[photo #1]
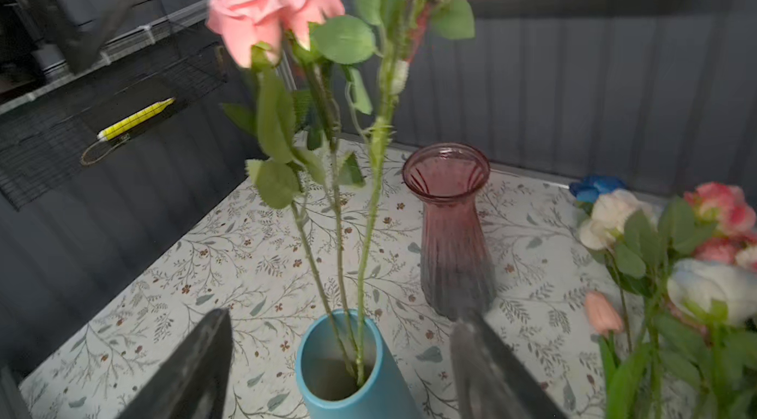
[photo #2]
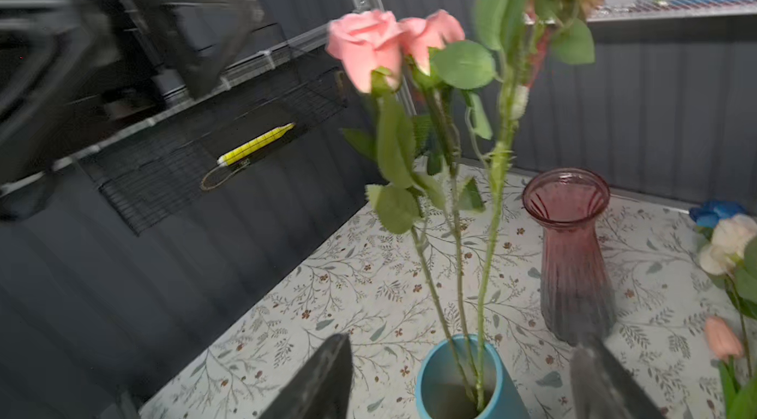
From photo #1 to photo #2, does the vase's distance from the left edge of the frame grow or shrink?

grow

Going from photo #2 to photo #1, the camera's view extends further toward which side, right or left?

right

